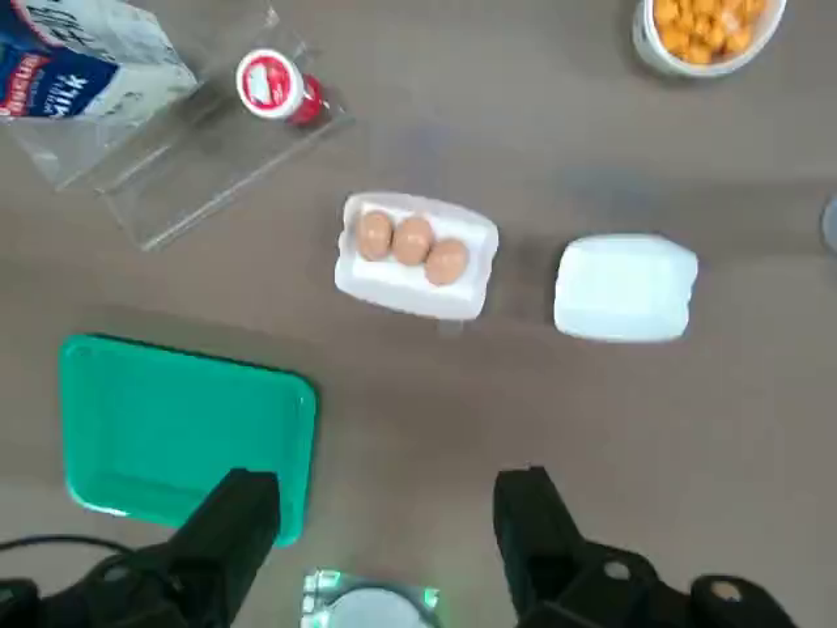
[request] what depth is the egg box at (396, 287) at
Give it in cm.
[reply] 58.4
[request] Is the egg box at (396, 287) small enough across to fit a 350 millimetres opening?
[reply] yes
